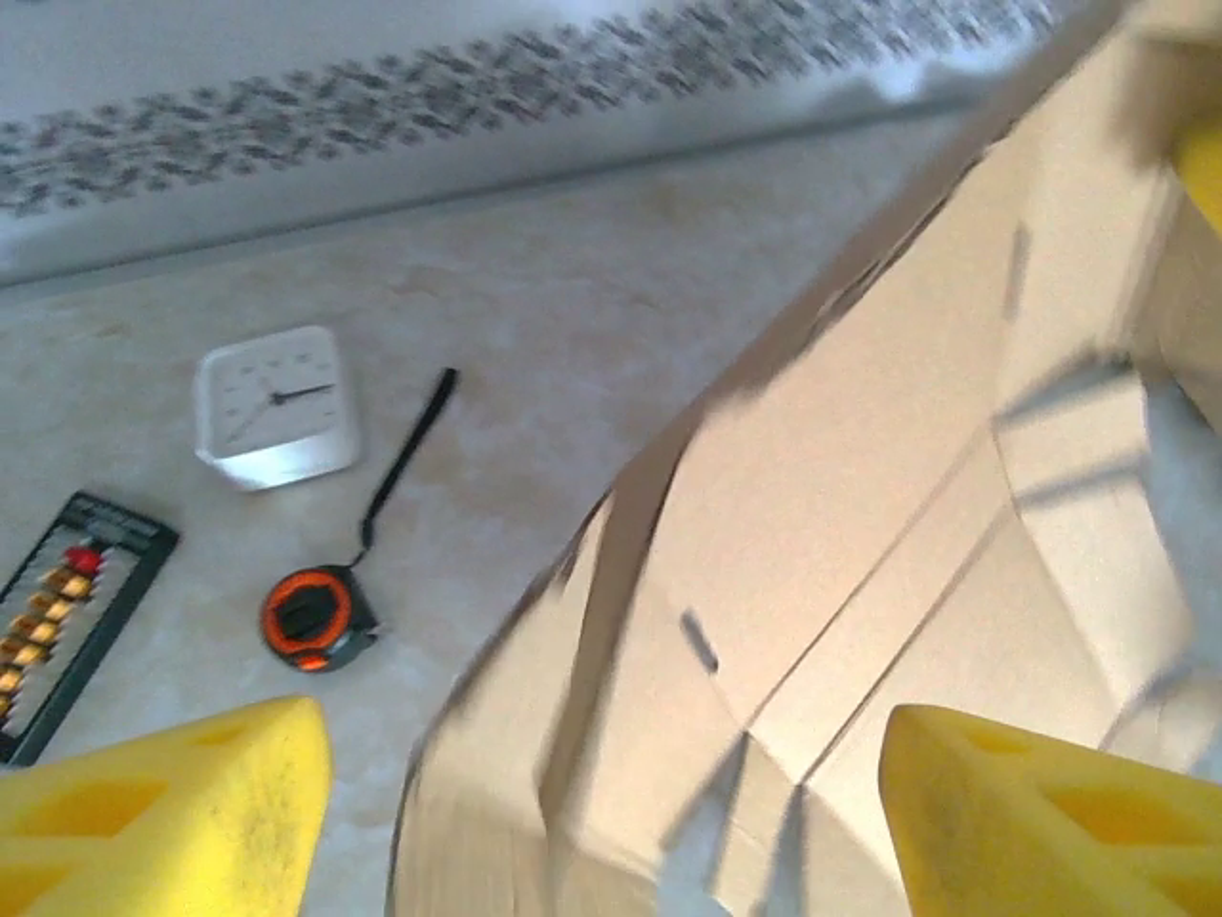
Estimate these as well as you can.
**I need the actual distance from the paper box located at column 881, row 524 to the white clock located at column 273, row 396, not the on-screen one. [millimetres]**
364mm.

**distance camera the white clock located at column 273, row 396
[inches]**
18.0in.

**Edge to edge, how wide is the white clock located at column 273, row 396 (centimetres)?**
9.2cm.

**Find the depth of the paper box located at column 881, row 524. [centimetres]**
25.0cm.

